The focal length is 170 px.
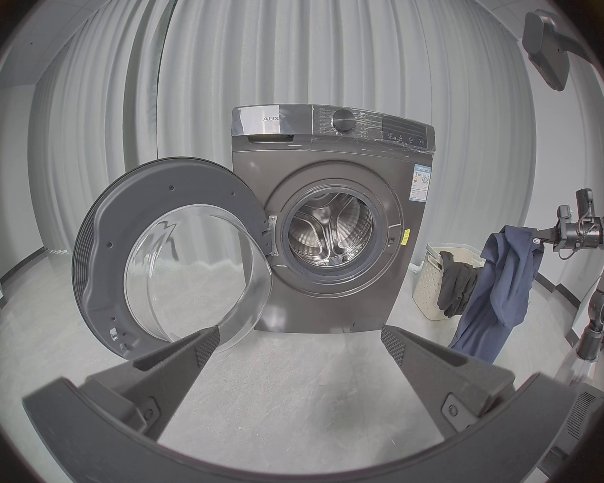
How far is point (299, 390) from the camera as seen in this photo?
497mm

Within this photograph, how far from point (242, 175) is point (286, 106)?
0.222 meters

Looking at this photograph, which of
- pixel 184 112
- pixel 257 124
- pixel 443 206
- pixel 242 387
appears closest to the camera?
pixel 257 124

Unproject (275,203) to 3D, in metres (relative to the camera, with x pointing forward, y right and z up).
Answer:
(0.497, -0.078, 0.112)

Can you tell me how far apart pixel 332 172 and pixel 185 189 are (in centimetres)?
36.5

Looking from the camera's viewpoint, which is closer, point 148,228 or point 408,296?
point 148,228

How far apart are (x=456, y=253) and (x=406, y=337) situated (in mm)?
1205

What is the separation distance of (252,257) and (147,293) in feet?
0.755

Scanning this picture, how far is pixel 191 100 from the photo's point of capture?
2.421ft

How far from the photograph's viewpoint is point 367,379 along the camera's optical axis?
1.731 ft

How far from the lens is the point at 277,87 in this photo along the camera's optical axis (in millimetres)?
767

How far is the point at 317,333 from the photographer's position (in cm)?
73.9

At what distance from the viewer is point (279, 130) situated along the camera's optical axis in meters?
0.395

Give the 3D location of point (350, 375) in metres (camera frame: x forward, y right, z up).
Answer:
(0.550, 0.190, -0.513)

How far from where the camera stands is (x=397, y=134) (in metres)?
0.397

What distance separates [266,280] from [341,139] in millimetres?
405

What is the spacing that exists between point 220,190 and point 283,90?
0.858 meters

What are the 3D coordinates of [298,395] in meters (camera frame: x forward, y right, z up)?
(0.481, -0.007, -0.538)

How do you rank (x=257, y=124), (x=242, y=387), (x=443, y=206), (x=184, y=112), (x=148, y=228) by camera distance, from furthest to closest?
1. (x=443, y=206)
2. (x=184, y=112)
3. (x=242, y=387)
4. (x=257, y=124)
5. (x=148, y=228)

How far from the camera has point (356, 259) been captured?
632mm

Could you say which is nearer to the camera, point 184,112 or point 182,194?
point 182,194

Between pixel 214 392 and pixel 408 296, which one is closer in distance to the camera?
pixel 214 392

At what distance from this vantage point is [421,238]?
3.885ft
